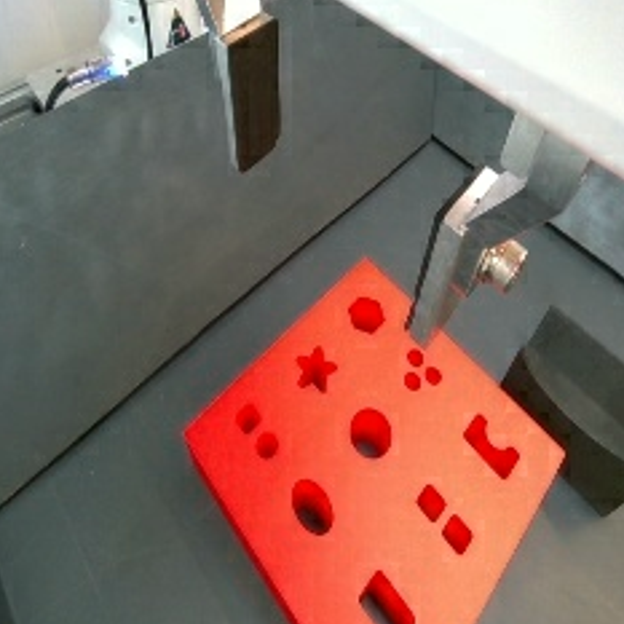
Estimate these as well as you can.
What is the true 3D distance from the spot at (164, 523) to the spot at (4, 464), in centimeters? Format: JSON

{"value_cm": 14.2}

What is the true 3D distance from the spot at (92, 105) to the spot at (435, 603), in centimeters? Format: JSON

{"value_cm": 39.6}

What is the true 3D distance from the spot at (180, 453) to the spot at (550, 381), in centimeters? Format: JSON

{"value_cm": 37.6}

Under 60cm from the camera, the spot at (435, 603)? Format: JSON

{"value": true}

